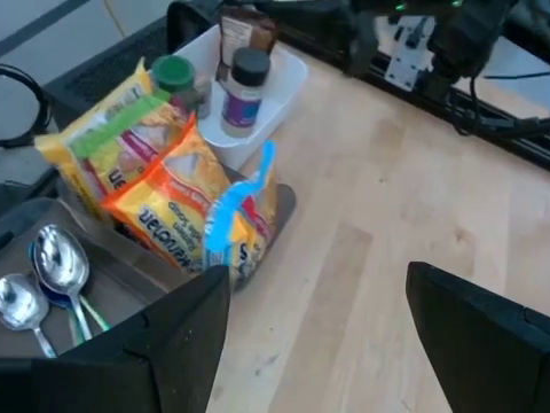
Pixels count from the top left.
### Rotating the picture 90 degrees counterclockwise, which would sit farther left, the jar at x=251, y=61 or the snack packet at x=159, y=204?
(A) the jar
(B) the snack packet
(A)

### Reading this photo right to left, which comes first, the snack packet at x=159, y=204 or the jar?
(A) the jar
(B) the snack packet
(A)

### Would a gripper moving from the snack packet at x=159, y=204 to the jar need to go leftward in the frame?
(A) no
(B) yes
(A)

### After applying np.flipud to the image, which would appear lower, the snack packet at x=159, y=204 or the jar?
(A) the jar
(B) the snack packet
(A)

